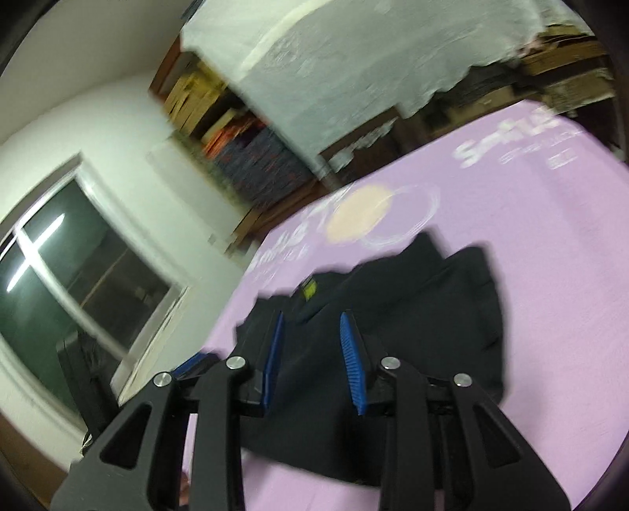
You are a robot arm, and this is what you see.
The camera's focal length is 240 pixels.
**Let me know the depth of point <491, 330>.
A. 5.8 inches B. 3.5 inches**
A

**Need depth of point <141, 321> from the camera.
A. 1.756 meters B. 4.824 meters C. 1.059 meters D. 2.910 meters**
C

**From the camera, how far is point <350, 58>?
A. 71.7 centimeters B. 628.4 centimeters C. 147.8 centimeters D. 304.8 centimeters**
A

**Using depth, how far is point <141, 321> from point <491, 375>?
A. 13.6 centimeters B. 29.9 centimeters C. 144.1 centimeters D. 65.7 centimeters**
C

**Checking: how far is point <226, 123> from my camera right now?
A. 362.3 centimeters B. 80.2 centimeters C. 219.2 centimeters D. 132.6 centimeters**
D

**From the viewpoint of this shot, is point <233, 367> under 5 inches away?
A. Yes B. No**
A

